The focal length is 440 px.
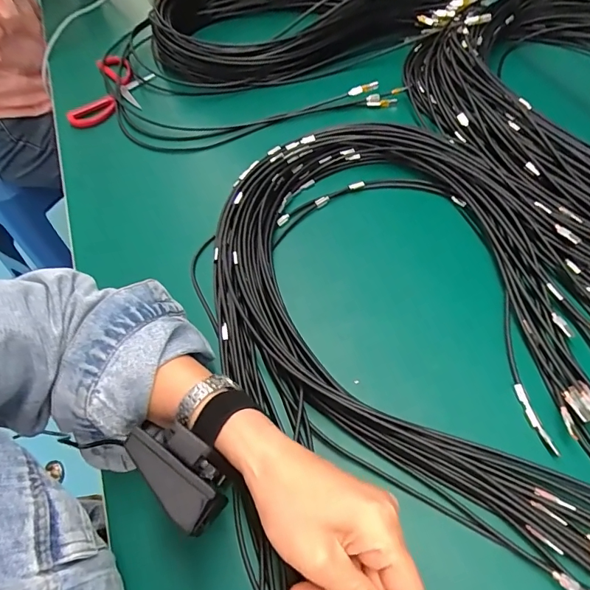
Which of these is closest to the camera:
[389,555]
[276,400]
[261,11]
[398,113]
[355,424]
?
[389,555]

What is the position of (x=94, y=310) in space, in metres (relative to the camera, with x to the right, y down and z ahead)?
(-0.149, 0.011, 0.329)

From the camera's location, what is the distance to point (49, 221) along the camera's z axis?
41.97 inches

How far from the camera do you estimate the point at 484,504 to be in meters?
0.312

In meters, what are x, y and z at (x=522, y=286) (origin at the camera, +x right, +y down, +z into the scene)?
(0.211, -0.008, 0.410)

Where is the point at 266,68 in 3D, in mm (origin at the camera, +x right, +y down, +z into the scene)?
(-40, -319, 624)

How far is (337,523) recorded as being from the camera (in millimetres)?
231

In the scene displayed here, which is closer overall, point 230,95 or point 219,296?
point 219,296

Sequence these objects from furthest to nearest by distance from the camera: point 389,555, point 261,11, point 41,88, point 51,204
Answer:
point 51,204 → point 41,88 → point 261,11 → point 389,555

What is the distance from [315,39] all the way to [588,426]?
1.895 feet

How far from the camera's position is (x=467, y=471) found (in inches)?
12.50

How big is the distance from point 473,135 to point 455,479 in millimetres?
380

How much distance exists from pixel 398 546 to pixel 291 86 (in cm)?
60.0

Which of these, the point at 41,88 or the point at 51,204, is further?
the point at 51,204

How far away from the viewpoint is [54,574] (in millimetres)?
235

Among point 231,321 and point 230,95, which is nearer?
point 231,321

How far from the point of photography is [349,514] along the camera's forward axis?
0.232m

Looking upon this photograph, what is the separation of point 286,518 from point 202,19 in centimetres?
78.6

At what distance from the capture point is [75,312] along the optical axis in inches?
12.88

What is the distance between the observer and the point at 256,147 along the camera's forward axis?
582 millimetres

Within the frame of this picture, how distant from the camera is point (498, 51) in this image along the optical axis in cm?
62.6

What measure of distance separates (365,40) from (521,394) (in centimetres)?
55.0

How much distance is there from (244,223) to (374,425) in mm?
234
